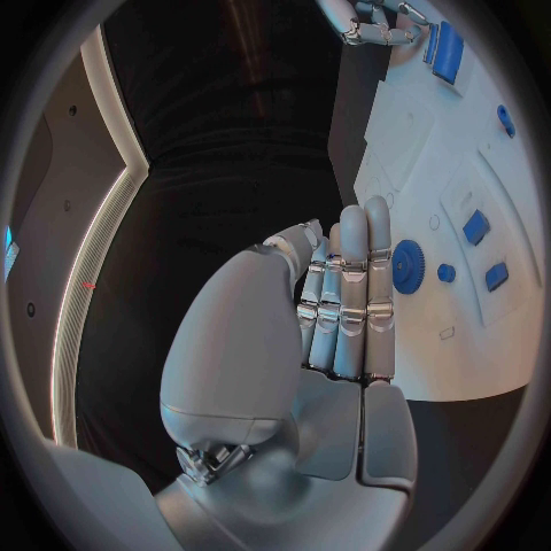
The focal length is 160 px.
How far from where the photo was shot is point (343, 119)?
0.39m

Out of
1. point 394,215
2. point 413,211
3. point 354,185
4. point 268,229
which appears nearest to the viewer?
point 413,211

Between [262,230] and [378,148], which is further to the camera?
[262,230]

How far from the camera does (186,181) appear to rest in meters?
0.87

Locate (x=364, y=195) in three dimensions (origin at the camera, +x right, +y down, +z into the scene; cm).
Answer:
(19.1, -14.3, 30.3)

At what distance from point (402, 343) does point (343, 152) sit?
46.9 cm

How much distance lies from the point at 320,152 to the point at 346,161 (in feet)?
1.60

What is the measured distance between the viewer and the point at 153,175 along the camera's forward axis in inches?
37.60

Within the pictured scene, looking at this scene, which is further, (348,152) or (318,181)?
(318,181)

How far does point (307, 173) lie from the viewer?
0.78m

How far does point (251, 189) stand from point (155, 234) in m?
0.67

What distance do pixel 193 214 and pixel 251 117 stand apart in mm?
581

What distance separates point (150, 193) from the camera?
0.92m

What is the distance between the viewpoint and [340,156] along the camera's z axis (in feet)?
1.53

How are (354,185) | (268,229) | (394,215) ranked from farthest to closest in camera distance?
(268,229)
(354,185)
(394,215)

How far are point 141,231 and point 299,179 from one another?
42.86 inches

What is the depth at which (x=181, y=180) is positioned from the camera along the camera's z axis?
2.889 feet

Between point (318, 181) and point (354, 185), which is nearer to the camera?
point (354, 185)

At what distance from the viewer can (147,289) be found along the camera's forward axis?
740 mm

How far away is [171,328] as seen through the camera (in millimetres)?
681

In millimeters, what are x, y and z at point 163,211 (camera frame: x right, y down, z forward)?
(-767, -344, 854)

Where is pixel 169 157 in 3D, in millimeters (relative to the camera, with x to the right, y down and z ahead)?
(-867, -753, 939)

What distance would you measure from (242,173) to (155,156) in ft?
3.01
